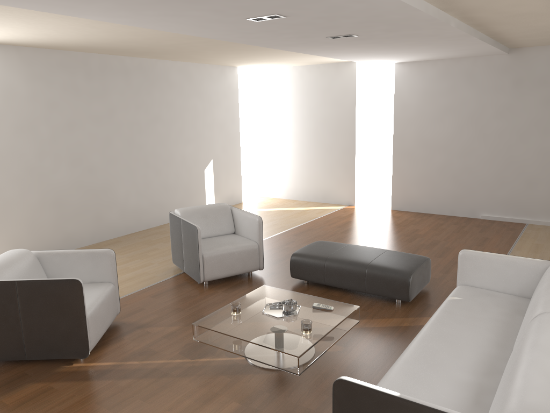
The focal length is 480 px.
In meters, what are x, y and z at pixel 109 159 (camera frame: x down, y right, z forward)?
(-0.66, -2.36, 6.79)

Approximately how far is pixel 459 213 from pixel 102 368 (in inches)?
245

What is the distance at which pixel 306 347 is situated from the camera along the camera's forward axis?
304 cm

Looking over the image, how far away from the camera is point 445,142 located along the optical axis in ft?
25.4

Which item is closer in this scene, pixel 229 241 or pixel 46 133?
pixel 229 241

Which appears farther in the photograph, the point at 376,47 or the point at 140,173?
the point at 140,173

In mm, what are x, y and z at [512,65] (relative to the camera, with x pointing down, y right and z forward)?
(-2079, 3497, 7024)

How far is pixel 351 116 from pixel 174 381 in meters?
6.38

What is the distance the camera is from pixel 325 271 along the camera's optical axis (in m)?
4.72

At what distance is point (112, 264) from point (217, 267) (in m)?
1.20

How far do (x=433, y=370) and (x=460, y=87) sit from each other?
5.96 m

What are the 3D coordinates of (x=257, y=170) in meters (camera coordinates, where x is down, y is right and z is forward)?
(-0.75, -0.38, 10.00)

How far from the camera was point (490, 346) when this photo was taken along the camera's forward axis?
2.86 metres

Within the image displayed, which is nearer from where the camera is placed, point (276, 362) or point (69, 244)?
point (276, 362)

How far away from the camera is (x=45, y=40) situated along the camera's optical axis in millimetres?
5196

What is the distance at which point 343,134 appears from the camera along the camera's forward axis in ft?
28.7

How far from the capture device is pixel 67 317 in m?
3.40

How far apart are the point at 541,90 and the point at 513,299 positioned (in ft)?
15.0

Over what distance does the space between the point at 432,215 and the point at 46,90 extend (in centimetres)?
605

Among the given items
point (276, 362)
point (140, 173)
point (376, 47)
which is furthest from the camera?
point (140, 173)

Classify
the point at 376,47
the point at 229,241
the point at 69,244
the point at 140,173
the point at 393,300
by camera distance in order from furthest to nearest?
1. the point at 140,173
2. the point at 69,244
3. the point at 376,47
4. the point at 229,241
5. the point at 393,300

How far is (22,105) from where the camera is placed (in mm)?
5704

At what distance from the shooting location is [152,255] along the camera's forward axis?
609cm
